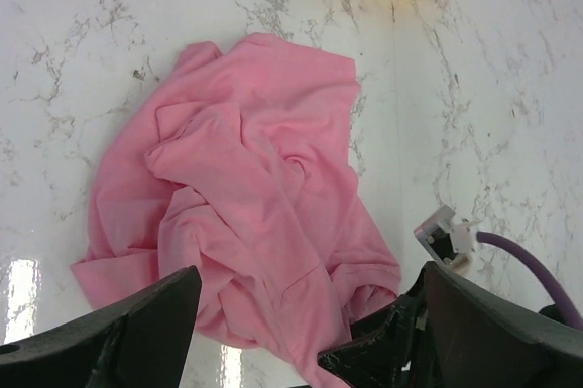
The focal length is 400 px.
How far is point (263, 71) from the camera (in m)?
0.402
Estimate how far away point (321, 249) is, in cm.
41.0
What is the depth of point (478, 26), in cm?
59.4
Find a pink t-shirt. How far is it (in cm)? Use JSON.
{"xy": [249, 184], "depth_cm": 33.0}
